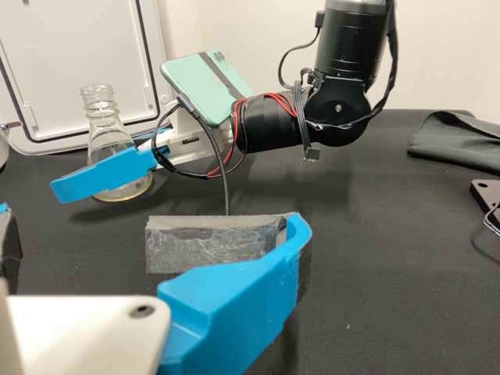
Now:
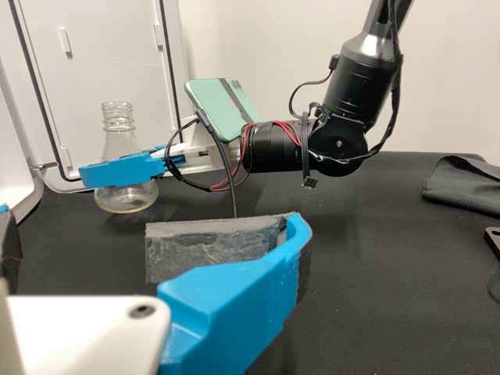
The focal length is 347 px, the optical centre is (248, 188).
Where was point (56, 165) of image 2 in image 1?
[20, 125]
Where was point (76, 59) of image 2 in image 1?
[33, 9]
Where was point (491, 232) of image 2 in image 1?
[477, 184]
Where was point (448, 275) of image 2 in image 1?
[431, 227]
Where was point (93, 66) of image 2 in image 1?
[53, 13]
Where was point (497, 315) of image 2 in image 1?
[481, 265]
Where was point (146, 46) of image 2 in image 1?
out of view
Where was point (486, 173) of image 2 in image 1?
[474, 128]
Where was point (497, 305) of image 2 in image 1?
[481, 256]
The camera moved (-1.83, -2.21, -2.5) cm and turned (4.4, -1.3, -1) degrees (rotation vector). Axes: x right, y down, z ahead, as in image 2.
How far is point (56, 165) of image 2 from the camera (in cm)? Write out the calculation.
Match in image 1: (20, 125)
Lens distortion: too large to triangulate
Estimated depth ≈ 56.6 cm
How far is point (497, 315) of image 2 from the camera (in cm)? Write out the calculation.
Match in image 1: (481, 265)
Lens distortion: too large to triangulate
Estimated depth ≈ 32.5 cm
